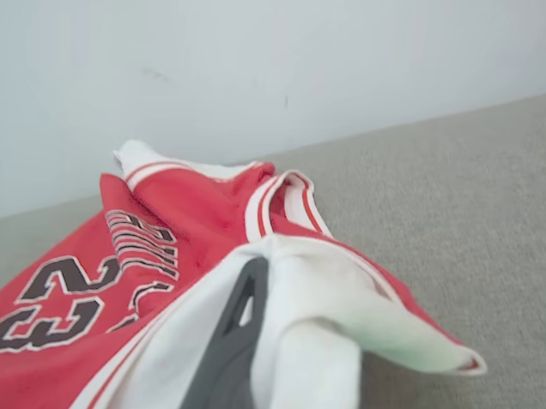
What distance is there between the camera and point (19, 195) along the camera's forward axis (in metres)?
0.751

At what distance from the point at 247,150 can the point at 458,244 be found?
0.443m

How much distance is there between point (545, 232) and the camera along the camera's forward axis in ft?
0.709

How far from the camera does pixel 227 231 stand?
264 mm

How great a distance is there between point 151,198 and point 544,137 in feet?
0.932

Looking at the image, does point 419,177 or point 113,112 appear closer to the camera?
point 419,177

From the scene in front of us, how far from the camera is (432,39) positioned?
1.686ft

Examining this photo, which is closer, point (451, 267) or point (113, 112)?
point (451, 267)

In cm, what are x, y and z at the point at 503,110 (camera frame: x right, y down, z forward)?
(19.7, -8.0, 35.8)

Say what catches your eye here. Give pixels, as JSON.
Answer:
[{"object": "white sleeve cloth", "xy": [312, 348]}]

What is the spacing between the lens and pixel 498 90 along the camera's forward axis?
0.536m

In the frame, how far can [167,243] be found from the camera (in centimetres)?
27.1

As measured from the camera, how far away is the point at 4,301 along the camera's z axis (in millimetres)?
288

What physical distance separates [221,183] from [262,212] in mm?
73

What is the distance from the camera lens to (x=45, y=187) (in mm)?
732

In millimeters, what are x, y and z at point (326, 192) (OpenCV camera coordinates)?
(40, -8, 313)

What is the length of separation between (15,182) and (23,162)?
5.1cm

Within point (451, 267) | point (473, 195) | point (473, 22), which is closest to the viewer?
point (451, 267)
